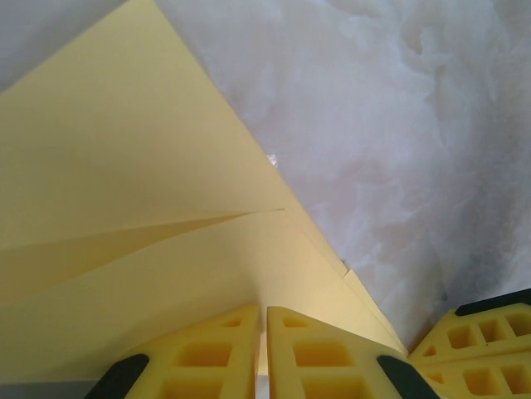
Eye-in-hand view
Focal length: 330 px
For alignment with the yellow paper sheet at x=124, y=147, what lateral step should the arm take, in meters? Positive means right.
-0.030

